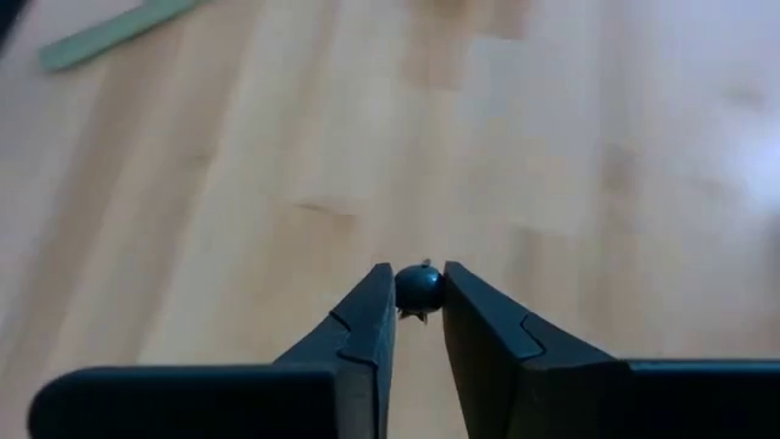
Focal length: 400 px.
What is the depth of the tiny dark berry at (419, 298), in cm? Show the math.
Physical size ≈ 1.4 cm
Endpoints: (419, 265), (419, 318)
Size in pixels = 318 - 265 = 53 px
Depth = focal length · physical size / size in pixels = 400 · 1.4 / 53 = 10.6 cm
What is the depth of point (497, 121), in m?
0.242
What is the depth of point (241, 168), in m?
0.222
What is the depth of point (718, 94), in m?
0.258
